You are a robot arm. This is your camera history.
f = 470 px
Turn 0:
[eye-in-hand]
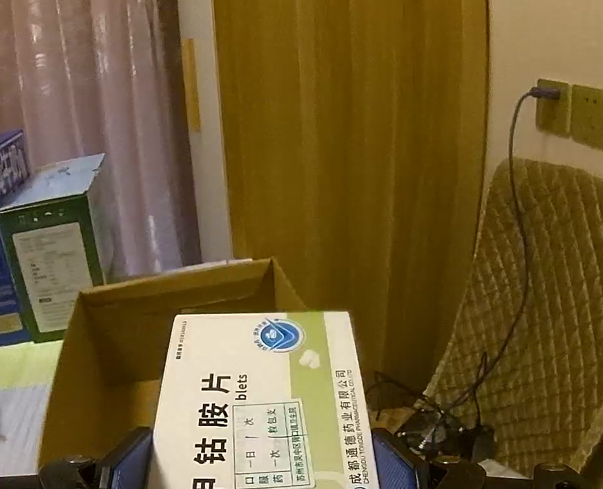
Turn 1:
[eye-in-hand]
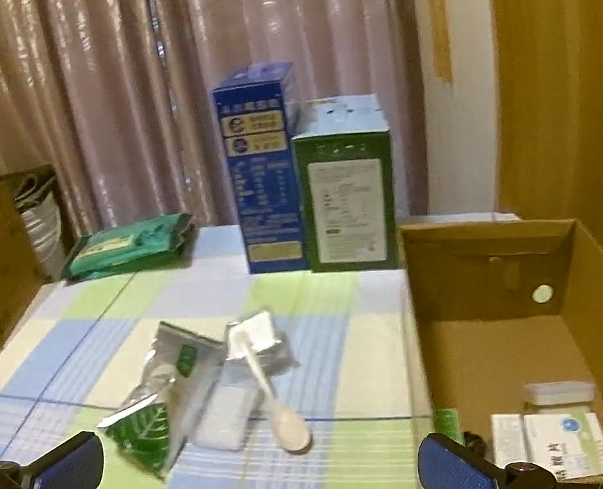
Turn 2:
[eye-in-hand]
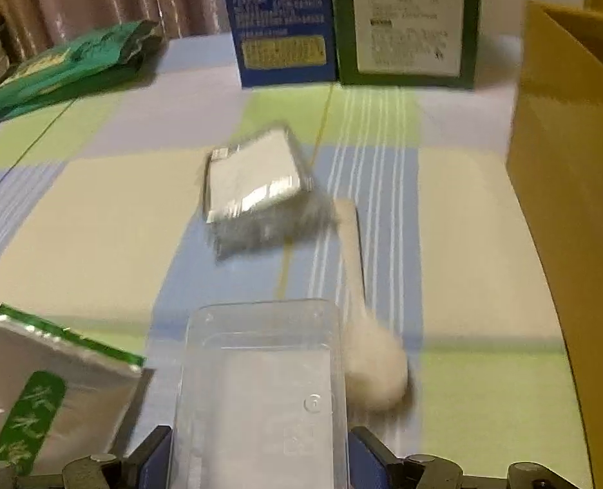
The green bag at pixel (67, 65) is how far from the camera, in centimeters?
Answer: ~46.1 cm
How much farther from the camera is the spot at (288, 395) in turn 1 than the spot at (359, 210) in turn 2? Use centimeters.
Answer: 18.0 cm
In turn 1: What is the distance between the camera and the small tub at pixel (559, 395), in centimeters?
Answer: ~36.1 cm
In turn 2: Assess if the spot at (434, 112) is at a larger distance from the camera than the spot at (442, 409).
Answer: yes
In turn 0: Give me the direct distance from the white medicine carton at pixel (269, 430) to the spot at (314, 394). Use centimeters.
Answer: ~1.9 cm
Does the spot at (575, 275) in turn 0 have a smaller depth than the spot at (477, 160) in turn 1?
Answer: yes
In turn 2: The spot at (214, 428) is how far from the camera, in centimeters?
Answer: ~12.7 cm
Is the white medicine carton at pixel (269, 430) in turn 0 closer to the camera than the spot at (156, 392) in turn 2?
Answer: yes
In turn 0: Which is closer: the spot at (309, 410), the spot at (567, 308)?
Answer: the spot at (309, 410)
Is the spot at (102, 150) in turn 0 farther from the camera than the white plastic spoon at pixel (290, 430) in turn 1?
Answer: yes
